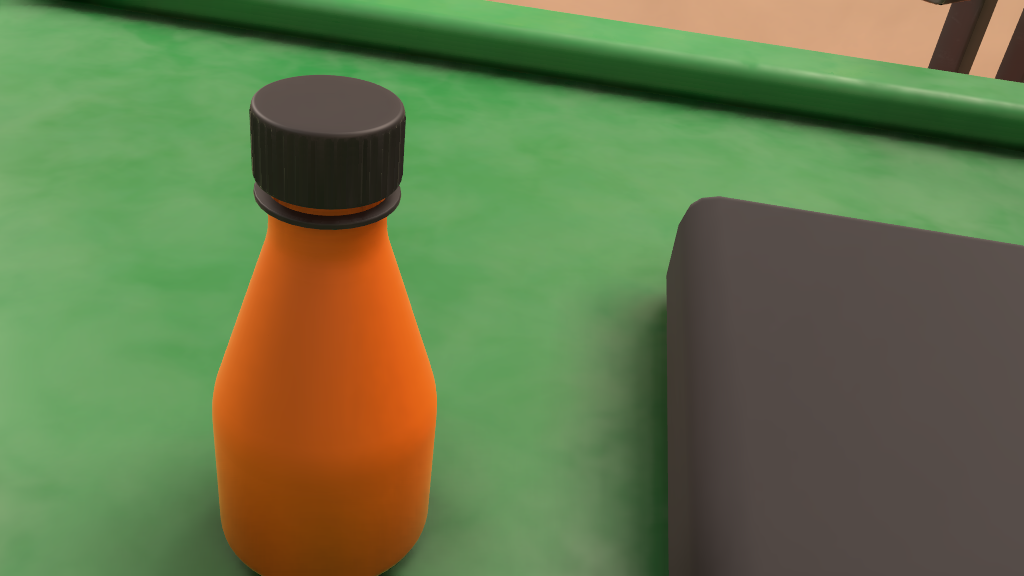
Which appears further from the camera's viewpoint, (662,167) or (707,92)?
(707,92)

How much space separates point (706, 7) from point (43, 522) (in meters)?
2.398

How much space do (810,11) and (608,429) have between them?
2.333 m

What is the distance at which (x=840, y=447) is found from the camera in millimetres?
253

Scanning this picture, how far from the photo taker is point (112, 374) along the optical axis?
322 millimetres

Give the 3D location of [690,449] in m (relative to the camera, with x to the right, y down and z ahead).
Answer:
(0.050, 0.045, 0.262)

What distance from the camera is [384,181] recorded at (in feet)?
0.687

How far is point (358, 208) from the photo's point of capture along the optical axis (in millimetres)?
211

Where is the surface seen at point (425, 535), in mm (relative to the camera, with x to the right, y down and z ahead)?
(-26, 73, 279)

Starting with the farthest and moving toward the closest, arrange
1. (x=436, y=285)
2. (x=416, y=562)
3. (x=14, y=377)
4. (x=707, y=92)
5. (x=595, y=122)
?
(x=707, y=92)
(x=595, y=122)
(x=436, y=285)
(x=14, y=377)
(x=416, y=562)

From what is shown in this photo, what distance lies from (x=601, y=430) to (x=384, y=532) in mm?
100

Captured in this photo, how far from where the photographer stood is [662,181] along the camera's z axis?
49.5cm

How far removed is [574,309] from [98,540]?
197mm

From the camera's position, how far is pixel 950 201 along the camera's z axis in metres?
0.515

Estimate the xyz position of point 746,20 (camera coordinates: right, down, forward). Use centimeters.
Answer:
(60.9, -69.5, 244.3)

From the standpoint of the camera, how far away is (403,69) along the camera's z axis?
58.6cm

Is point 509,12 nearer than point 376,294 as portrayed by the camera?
No

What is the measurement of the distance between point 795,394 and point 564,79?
0.371 m

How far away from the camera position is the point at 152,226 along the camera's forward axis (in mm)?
403

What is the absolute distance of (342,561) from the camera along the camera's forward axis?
25.0cm

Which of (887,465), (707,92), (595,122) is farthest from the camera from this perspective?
(707,92)

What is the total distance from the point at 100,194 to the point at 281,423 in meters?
0.243

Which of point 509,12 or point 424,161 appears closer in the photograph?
point 424,161
